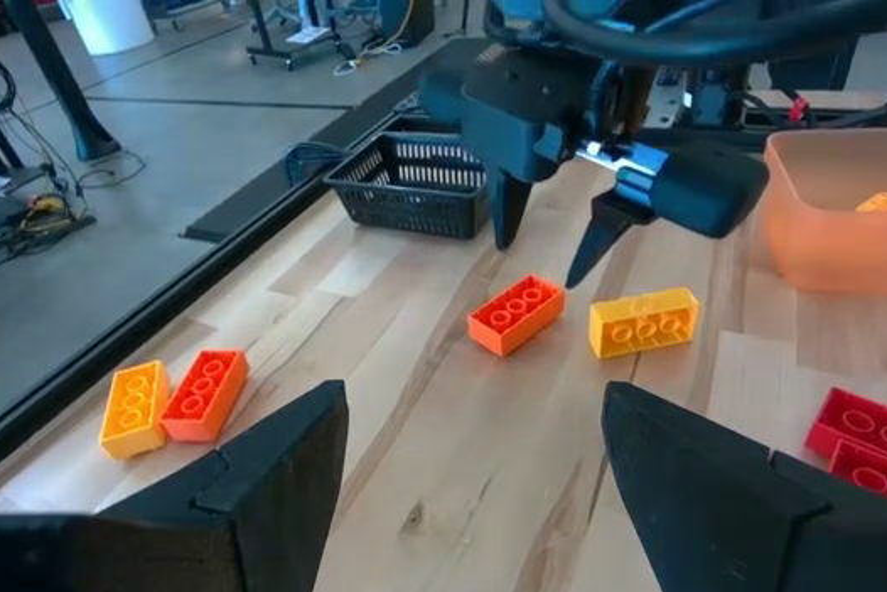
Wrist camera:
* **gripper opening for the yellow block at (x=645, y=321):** 3.7 centimetres
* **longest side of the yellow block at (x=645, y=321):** 6.9 centimetres
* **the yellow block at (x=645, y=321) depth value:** 34.3 centimetres
